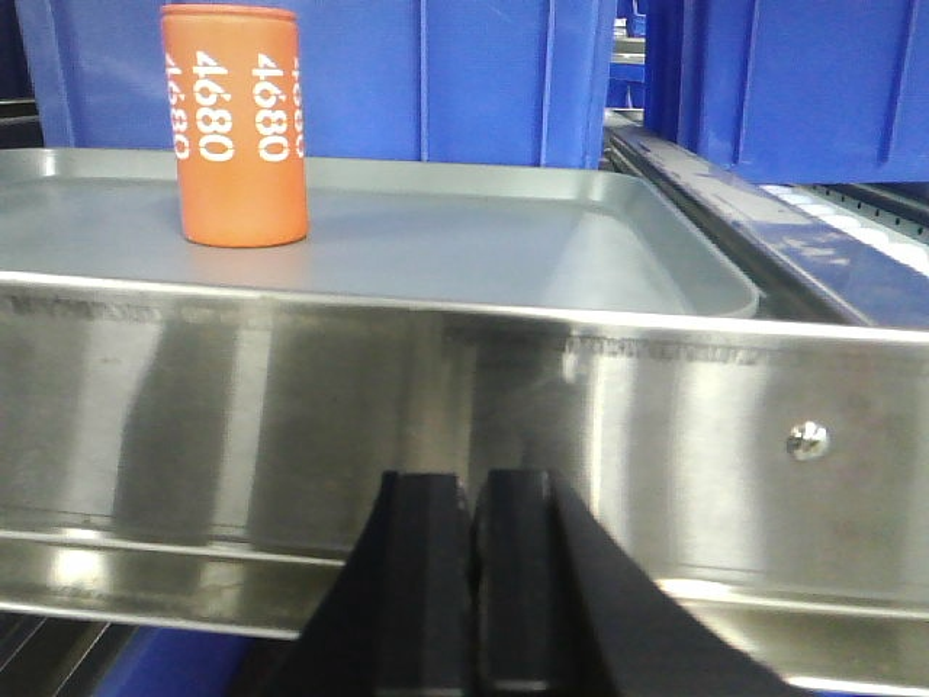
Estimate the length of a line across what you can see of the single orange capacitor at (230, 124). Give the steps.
Physical size ≈ 4.5 cm
Edge pixels: (172, 128), (303, 121)
Size in the image = √((303 - 172)² + (128 - 121)²) = 131 px
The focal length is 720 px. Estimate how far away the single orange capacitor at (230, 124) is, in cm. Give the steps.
Depth = focal length · physical size / size in the image = 720 · 4.5 / 131 = 24.7 cm
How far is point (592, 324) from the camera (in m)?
0.159
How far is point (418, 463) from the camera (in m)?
0.189
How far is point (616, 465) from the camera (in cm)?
17.7
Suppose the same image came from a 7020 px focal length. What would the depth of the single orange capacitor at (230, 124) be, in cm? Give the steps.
Depth = focal length · physical size / size in the image = 7020 · 4.5 / 131 = 241.1 cm
